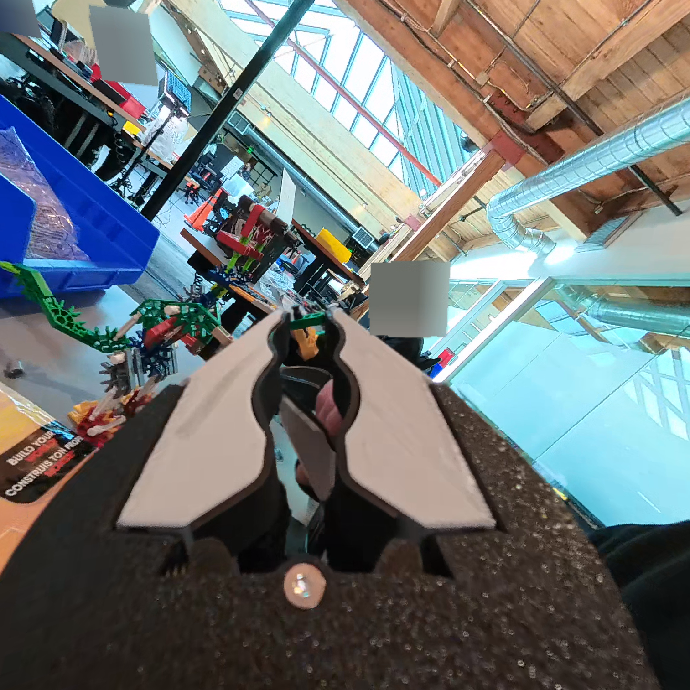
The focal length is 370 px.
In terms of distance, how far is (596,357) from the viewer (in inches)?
111.85

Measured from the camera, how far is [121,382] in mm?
249

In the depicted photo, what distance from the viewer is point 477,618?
49 mm

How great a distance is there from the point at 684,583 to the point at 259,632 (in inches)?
12.16

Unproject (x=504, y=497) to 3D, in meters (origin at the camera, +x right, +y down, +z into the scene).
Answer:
(0.029, 0.028, 0.070)

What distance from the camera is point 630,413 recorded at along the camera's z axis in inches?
90.78

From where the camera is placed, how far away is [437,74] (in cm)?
368.7

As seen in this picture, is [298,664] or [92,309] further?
[92,309]

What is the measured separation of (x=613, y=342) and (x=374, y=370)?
11.423 ft

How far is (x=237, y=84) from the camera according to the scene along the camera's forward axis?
1.229 meters

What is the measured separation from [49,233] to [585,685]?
485mm

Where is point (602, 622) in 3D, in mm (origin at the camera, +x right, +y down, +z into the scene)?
(35, 39, 54)

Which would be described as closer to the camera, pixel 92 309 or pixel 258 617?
pixel 258 617

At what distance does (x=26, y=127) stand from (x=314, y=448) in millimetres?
556

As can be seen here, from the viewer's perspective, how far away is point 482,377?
3856mm

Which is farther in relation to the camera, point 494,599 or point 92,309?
point 92,309

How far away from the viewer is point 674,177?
348.7 cm

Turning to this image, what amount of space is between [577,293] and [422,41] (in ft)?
9.392

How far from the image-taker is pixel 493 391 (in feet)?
11.596

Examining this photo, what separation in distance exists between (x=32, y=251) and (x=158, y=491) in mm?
393

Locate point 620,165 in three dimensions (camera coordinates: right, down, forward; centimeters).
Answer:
(170.3, -112.0, 250.4)
